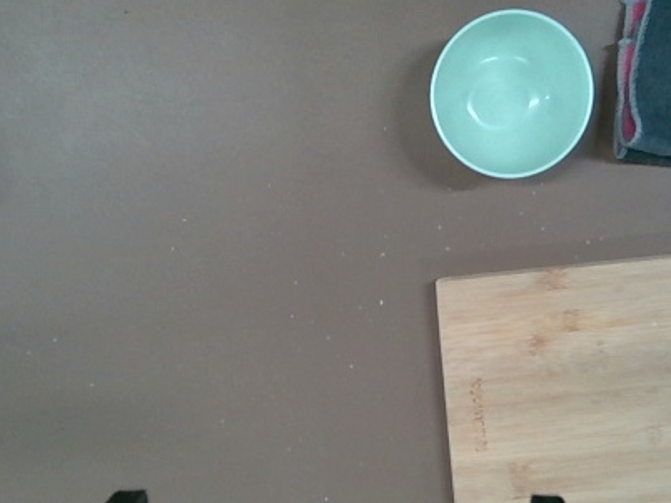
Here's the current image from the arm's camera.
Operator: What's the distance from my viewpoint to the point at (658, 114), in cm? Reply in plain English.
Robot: The range from the camera to the point at (658, 114) is 47.5 cm.
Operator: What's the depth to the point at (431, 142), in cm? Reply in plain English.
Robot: From the viewpoint of this photo, the point at (431, 142) is 52.5 cm away.
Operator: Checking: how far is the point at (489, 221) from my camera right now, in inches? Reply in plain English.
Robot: Measured from the camera, the point at (489, 221) is 20.9 in away.
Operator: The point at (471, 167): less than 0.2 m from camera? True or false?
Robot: false
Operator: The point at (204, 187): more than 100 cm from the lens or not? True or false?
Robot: false
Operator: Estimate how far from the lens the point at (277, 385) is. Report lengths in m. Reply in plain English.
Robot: The point at (277, 385) lies at roughly 0.566 m from the camera.
